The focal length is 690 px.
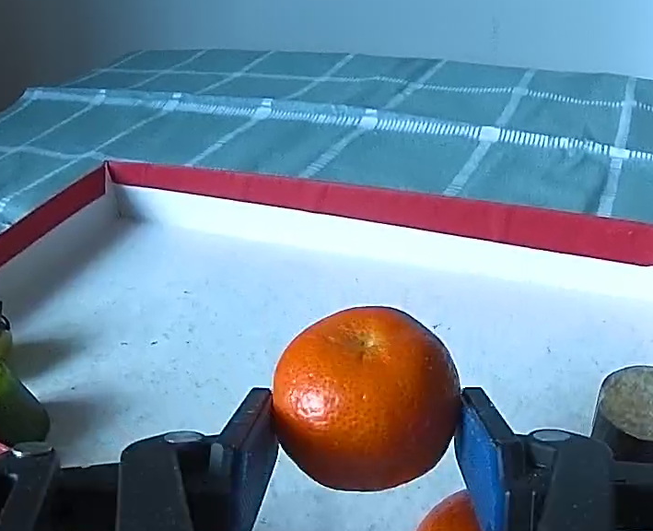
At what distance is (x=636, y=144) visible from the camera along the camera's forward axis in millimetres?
427

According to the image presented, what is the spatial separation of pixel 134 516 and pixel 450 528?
0.347 feet

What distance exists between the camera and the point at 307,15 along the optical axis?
32.56 inches

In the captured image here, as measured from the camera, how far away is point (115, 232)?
1.214ft

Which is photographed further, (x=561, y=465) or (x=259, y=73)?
(x=259, y=73)

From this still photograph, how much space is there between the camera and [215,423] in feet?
0.797

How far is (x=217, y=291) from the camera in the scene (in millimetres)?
311

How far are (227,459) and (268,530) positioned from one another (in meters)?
0.114

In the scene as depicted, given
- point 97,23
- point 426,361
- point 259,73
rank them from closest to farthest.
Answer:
point 426,361 → point 259,73 → point 97,23

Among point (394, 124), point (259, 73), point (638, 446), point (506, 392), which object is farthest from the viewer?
point (259, 73)

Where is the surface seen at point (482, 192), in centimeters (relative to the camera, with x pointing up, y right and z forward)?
(4.2, 8.9, 38.8)

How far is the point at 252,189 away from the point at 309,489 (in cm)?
17.1

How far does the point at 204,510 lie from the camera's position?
3.76 inches

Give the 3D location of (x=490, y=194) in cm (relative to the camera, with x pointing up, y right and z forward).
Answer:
(4.0, 9.3, 38.4)

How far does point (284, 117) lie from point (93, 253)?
21.4 cm

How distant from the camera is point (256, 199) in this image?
343 millimetres

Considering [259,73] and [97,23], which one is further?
[97,23]

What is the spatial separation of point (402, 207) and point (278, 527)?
162 millimetres

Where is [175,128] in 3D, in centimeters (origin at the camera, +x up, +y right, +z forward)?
(10.4, -11.6, 51.4)

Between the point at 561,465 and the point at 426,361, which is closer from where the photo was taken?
the point at 561,465

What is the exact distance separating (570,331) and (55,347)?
0.219m

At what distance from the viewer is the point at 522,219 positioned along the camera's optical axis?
29.2 cm

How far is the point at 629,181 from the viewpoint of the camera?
1.253ft
